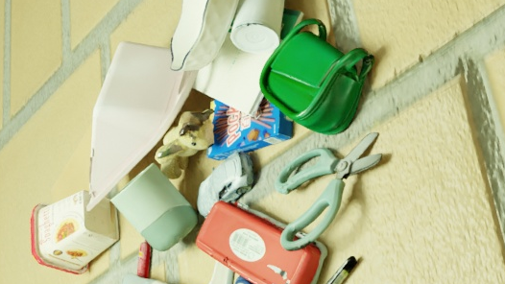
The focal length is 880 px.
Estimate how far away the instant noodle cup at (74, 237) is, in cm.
146.5
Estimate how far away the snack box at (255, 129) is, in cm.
119.4
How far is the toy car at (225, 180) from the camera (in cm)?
120.7
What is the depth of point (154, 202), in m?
1.223
